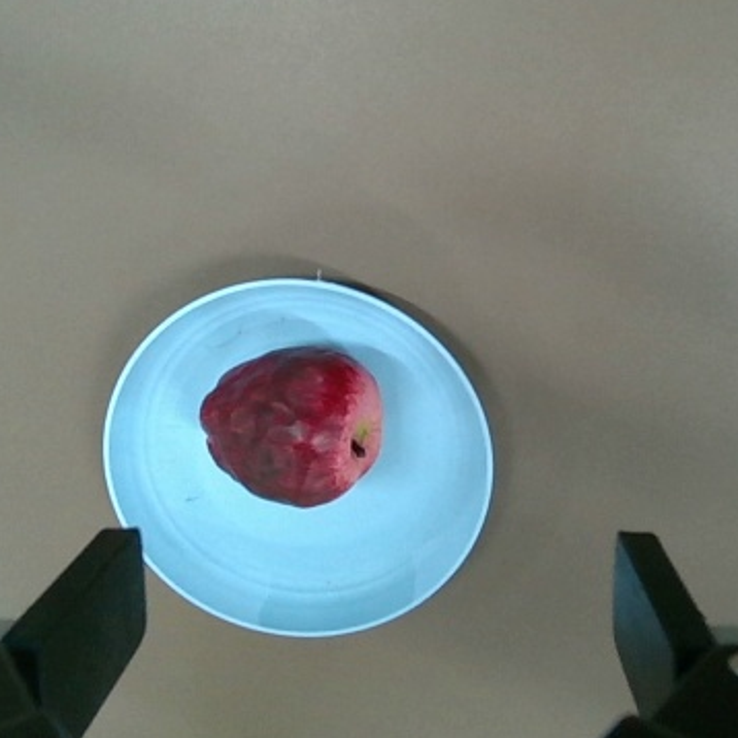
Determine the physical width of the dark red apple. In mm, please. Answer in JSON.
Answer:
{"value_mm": 81}
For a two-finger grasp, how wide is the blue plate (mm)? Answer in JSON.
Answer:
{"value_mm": 199}
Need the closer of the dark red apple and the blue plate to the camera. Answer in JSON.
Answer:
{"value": "dark red apple"}
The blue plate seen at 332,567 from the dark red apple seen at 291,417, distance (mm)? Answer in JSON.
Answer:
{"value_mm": 131}
